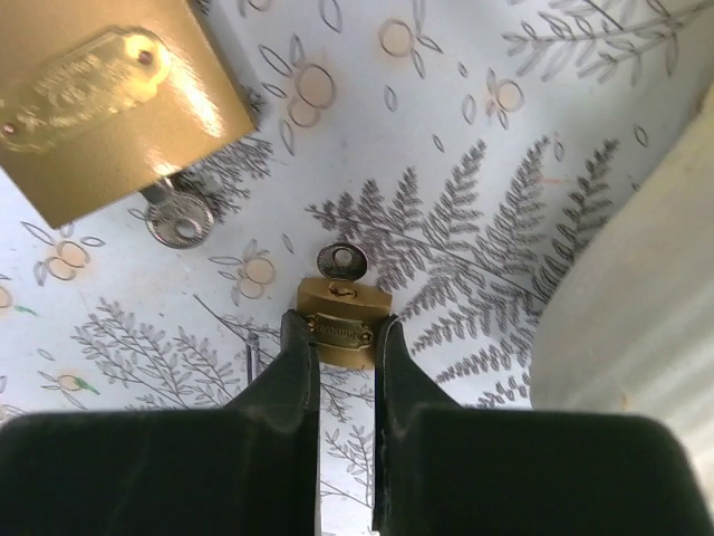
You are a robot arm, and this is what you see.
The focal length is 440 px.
### Which has the larger distance to the camera, the spot at (338, 287) or the spot at (517, 38)? Answer in a sentence.
Seen from the camera, of the spot at (338, 287) and the spot at (517, 38) the further one is the spot at (338, 287).

### The spot at (22, 113) to the spot at (517, 38), how far, in metres? Answer in a sentence.
As the crow flies, the spot at (22, 113) to the spot at (517, 38) is 0.124 m.

### Please tell me the depth of the spot at (22, 113) as seen from the camera. [metres] Answer in a sentence.
The distance from the camera to the spot at (22, 113) is 0.105 m.

### Estimate how far from the lens the spot at (694, 312) is. [metres] Answer in a sentence.
The camera depth at the spot at (694, 312) is 0.080 m.

### What's the distance from my viewpoint to the spot at (264, 229), in metres? Answer in a sentence.
The camera depth at the spot at (264, 229) is 0.137 m.

